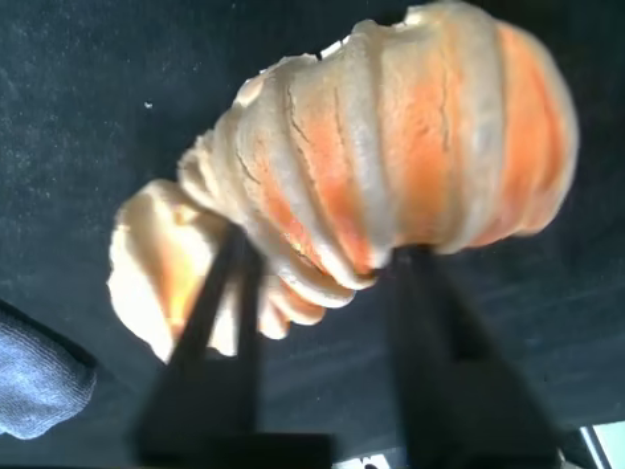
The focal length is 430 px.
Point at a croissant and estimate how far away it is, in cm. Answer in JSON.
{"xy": [391, 143], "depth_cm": 8.0}
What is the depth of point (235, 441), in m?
0.063
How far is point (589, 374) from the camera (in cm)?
20.5
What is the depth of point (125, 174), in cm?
13.1
